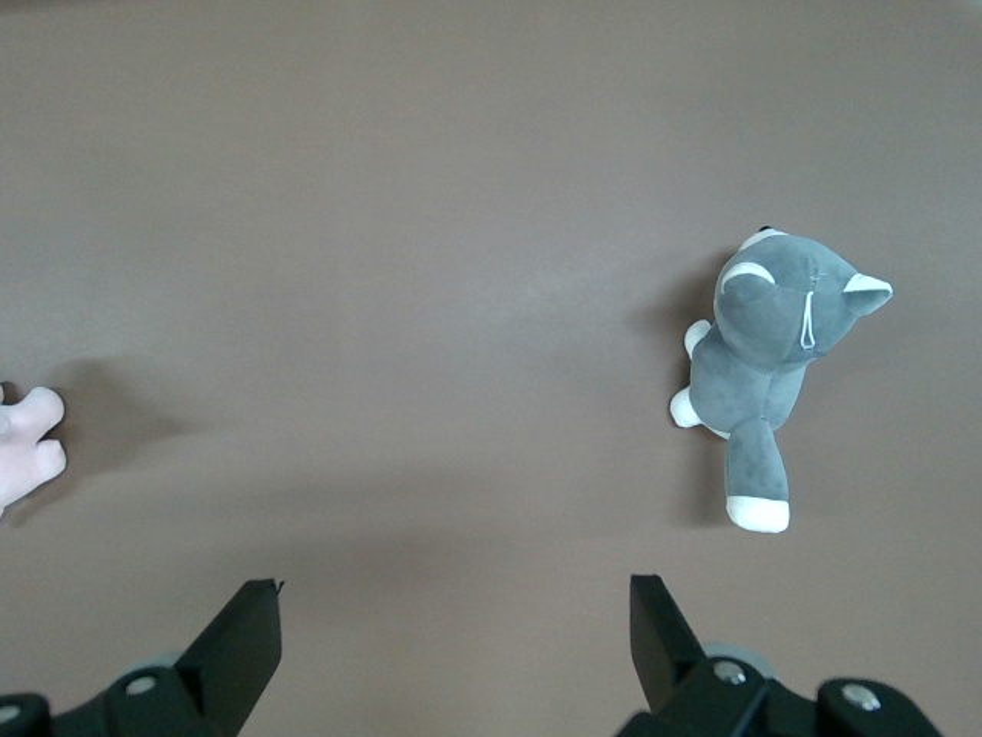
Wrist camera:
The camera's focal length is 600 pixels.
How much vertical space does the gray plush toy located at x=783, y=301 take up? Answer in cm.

Approx. 15.3 cm.

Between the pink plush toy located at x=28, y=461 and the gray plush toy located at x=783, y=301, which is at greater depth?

The pink plush toy.

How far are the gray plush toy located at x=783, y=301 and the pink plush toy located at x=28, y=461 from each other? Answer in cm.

Approx. 70.3 cm.

